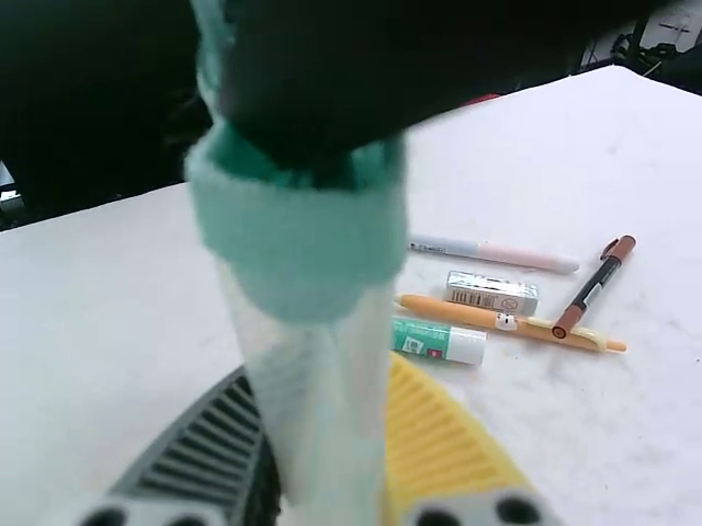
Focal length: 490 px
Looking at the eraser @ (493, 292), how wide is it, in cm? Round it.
2 cm
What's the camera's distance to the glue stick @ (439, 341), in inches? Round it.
12 in
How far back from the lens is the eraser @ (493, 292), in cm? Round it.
33 cm
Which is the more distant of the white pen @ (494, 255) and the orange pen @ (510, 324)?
the white pen
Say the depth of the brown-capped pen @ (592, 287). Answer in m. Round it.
0.33 m
